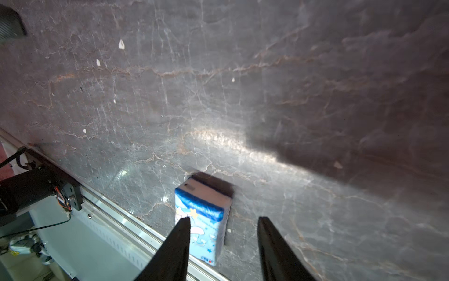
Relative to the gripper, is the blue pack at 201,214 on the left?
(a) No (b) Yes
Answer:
b
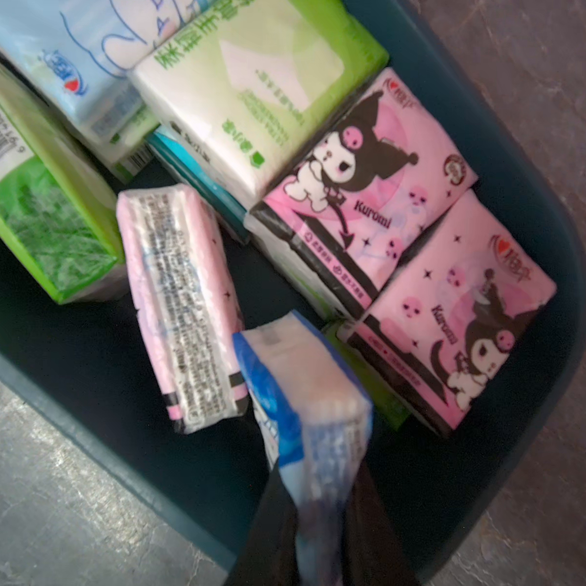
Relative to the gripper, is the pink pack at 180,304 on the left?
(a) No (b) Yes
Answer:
b
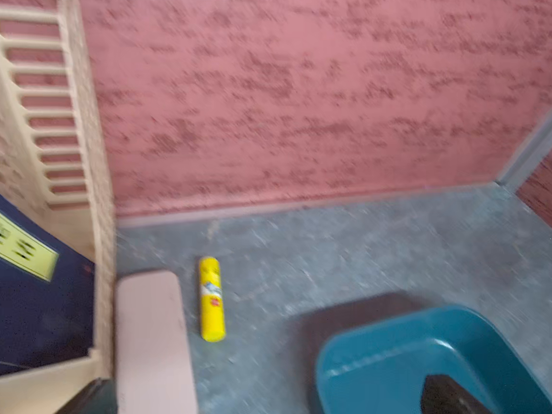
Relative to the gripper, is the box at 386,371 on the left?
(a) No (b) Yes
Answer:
a
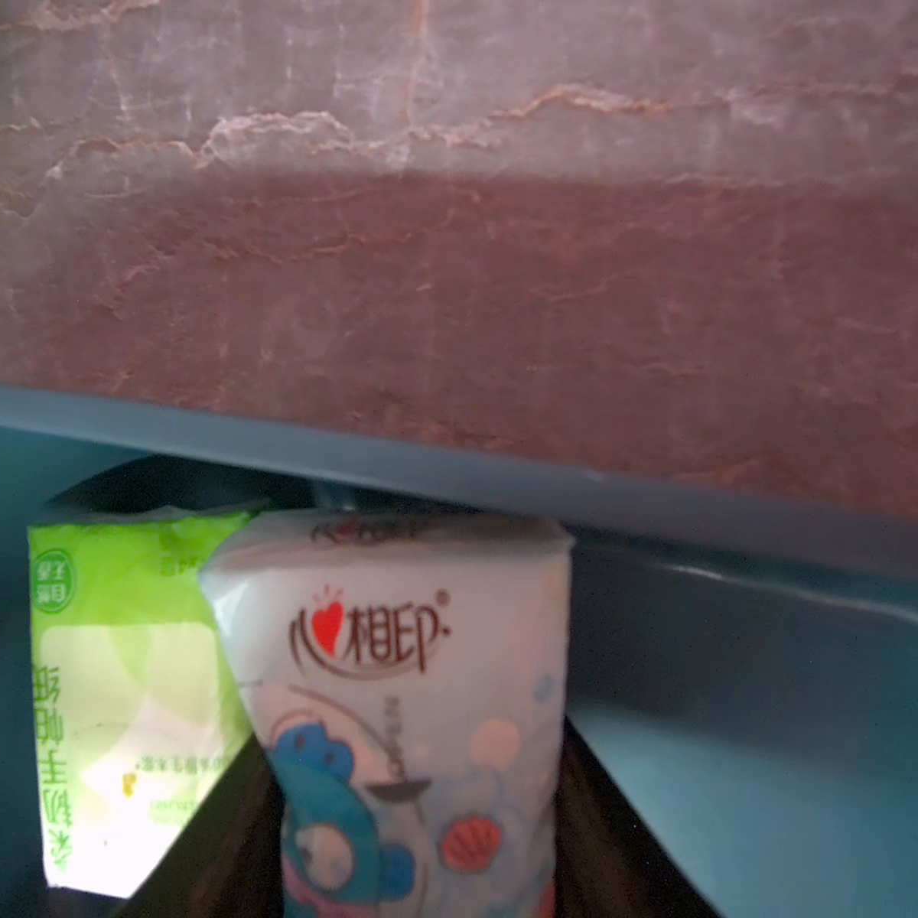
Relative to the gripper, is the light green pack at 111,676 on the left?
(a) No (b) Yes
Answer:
b
